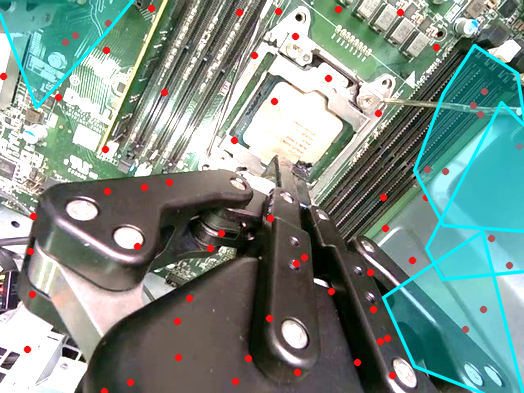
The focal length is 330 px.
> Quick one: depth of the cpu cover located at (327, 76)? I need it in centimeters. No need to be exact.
16
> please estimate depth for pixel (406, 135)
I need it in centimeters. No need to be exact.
18
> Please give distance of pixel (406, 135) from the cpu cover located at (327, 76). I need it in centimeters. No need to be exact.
6
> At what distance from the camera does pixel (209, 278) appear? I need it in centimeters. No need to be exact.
8
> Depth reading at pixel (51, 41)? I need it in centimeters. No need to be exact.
16
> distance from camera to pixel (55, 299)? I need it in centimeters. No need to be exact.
7
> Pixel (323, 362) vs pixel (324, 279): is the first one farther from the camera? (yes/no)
no
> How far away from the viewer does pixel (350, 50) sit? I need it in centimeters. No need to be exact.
16
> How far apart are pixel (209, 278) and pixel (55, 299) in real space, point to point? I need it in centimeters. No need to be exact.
3
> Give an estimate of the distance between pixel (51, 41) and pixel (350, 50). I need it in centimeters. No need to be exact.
15
